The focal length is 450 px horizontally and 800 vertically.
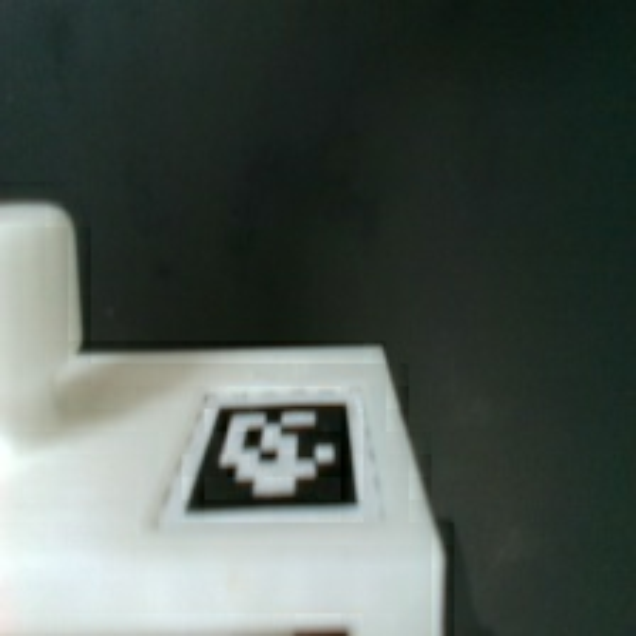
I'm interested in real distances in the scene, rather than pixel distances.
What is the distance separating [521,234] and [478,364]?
2.4 cm

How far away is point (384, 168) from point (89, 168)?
0.081m

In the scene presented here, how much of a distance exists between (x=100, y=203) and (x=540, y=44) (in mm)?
121

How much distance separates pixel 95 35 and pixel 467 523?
0.436 ft

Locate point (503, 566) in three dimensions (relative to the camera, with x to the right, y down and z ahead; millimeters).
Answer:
(58, 46, 144)

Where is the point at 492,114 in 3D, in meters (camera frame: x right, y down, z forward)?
(0.045, -0.030, 0.120)

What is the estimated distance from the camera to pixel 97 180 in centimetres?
12.4

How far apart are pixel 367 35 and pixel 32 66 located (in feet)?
0.291

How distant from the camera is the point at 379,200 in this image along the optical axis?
0.124 meters

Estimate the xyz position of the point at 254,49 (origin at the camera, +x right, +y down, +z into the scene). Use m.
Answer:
(-0.018, -0.039, 0.118)

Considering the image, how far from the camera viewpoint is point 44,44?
11.8 cm

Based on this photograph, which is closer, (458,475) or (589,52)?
(589,52)

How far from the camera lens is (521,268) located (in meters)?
0.127

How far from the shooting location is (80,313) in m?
0.130

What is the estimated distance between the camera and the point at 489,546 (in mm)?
143

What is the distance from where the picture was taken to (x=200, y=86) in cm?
12.0

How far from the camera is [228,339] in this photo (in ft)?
0.432

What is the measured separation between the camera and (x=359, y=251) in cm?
12.7
